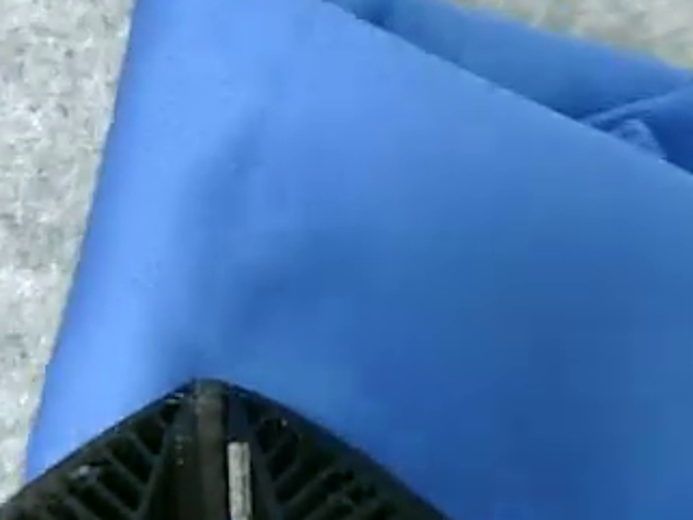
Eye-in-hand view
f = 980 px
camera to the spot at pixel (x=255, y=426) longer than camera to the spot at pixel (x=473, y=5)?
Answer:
No.
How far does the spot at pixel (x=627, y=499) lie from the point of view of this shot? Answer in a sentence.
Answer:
In camera coordinates, the spot at pixel (x=627, y=499) has a depth of 14.1 centimetres.
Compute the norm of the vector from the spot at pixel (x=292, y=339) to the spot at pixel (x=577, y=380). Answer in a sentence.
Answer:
The actual distance between the spot at pixel (x=292, y=339) and the spot at pixel (x=577, y=380) is close to 4.0 centimetres.
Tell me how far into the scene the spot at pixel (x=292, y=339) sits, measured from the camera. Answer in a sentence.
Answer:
Relative to the camera, the spot at pixel (x=292, y=339) sits at a depth of 13.5 centimetres.
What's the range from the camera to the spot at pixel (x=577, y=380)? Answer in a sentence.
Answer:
By my estimate, the spot at pixel (x=577, y=380) is 13.9 centimetres from the camera.
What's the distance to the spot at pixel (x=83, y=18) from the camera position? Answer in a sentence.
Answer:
The spot at pixel (x=83, y=18) appears at a camera distance of 14.1 centimetres.
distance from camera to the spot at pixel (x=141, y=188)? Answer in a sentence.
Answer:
The z-distance from the camera to the spot at pixel (x=141, y=188) is 12.9 centimetres.
